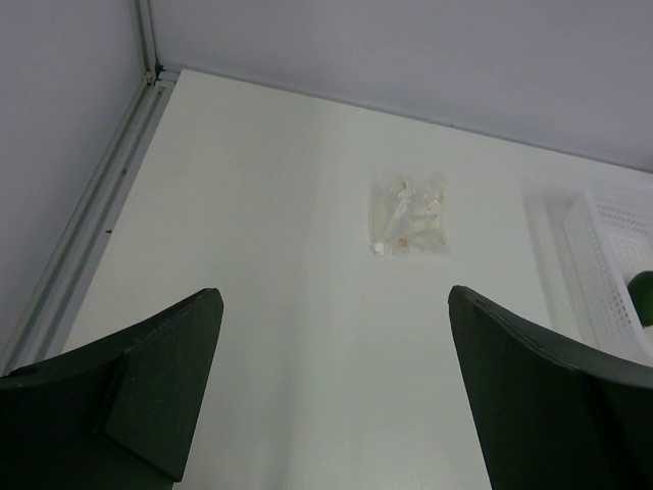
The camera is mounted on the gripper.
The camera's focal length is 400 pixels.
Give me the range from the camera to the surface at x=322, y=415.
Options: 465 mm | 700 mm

465 mm

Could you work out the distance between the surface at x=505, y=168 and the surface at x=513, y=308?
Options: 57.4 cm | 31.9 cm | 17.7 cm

31.9 cm

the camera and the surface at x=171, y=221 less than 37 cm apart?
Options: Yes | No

No

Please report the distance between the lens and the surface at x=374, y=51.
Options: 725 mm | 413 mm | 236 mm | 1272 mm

725 mm

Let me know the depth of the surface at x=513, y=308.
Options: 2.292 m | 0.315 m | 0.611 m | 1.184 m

0.611 m

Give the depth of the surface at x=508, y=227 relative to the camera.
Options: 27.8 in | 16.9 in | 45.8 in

27.8 in

